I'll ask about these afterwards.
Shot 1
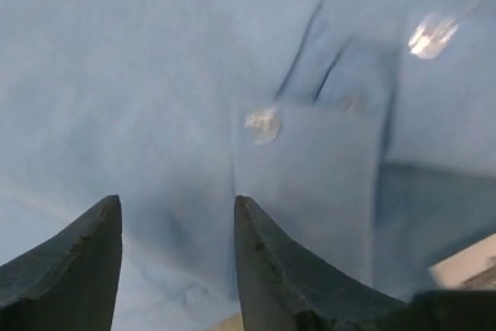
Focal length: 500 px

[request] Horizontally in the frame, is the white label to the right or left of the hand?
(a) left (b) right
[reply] b
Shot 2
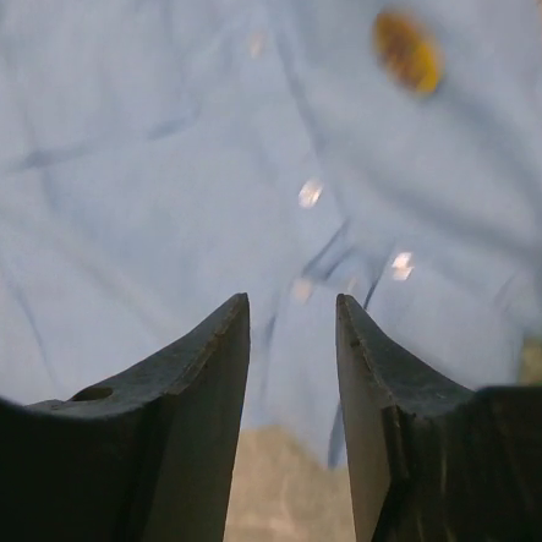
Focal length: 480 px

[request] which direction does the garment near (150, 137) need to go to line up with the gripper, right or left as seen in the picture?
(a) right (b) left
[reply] a
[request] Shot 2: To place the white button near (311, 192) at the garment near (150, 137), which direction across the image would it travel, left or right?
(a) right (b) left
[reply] b
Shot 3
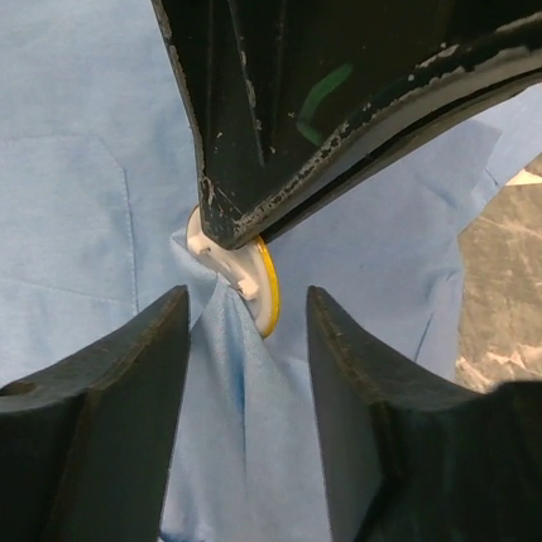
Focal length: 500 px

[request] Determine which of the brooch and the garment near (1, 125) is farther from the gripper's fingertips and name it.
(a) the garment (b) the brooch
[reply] a
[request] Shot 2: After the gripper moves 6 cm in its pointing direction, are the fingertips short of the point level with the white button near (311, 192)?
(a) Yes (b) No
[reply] a
